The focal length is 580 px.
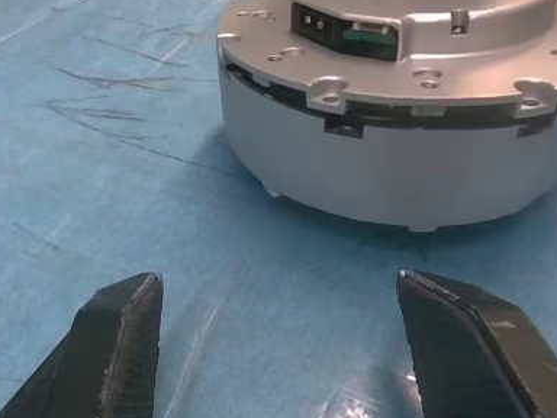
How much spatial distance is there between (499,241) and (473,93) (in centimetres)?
4.2

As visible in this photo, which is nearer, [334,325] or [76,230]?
[334,325]

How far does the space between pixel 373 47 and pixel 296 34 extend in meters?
0.02

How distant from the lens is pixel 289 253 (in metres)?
0.14

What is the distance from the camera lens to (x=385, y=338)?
11.7 cm

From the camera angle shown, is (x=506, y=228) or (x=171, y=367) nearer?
(x=171, y=367)

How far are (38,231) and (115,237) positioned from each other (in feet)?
0.07

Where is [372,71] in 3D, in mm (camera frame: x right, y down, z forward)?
(19, -28, 121)

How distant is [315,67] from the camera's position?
0.405 feet

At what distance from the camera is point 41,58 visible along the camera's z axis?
0.686 feet

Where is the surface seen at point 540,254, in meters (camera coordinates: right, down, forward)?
(0.059, 0.011, 0.135)

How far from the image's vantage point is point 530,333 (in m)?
0.08

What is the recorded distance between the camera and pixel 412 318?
0.11 meters

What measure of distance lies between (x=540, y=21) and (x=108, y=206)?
10.9 centimetres

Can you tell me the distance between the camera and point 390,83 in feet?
0.38

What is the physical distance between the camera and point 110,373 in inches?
2.88

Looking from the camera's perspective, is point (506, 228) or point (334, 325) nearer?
point (334, 325)

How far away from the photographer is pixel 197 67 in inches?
7.92

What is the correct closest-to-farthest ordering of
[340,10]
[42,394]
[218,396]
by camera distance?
[42,394], [218,396], [340,10]

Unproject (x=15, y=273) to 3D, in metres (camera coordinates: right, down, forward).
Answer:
(-0.062, 0.015, 0.129)

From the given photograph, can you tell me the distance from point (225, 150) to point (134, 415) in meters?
0.09

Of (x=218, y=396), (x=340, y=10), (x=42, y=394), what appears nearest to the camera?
(x=42, y=394)

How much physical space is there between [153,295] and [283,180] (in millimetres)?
42
